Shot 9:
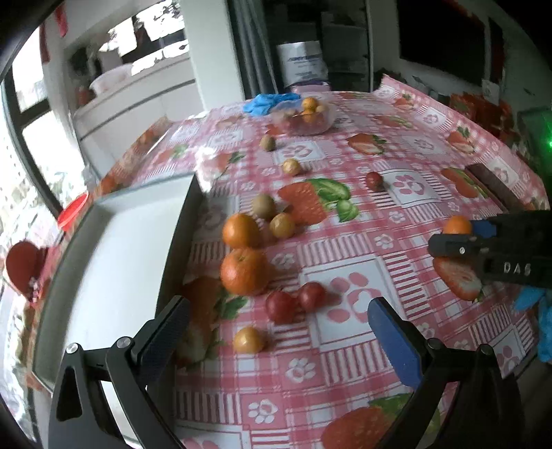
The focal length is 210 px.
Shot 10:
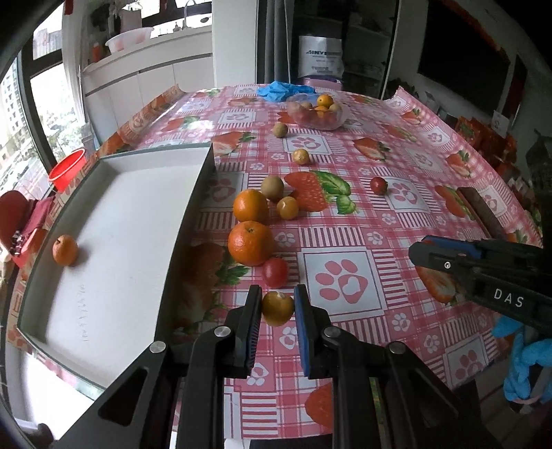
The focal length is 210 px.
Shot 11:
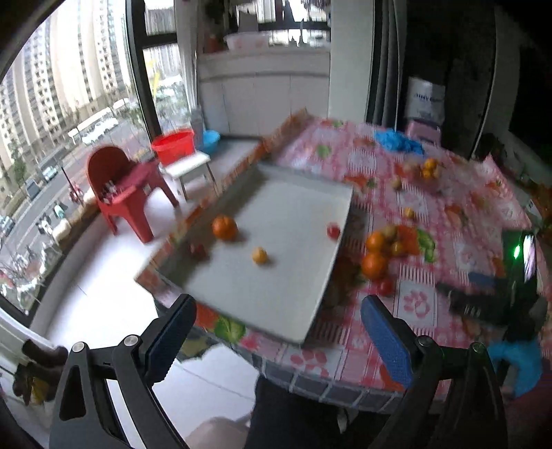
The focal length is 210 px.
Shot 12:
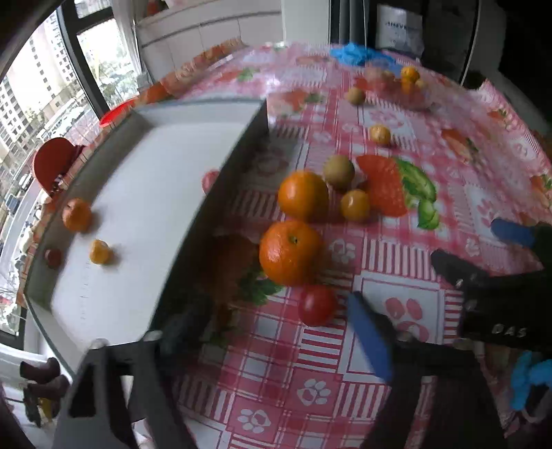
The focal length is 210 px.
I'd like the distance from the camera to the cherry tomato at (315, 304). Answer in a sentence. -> Seen from the camera, the cherry tomato at (315, 304) lies at a depth of 0.110 m.
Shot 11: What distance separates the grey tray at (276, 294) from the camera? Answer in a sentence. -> The camera depth at the grey tray at (276, 294) is 0.272 m.
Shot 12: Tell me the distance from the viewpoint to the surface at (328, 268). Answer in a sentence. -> The depth of the surface at (328, 268) is 0.138 m.
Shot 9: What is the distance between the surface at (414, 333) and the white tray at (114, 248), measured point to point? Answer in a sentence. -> As the crow flies, the surface at (414, 333) to the white tray at (114, 248) is 0.319 m.
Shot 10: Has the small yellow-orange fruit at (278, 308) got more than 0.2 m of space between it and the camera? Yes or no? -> no
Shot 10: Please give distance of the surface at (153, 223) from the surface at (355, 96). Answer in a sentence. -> The estimated distance from the surface at (355, 96) to the surface at (153, 223) is 0.716 m.
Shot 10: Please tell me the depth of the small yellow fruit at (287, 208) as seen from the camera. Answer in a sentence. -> Measured from the camera, the small yellow fruit at (287, 208) is 0.214 m away.
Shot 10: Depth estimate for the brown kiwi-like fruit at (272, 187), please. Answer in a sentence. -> The brown kiwi-like fruit at (272, 187) appears at a camera distance of 0.227 m.
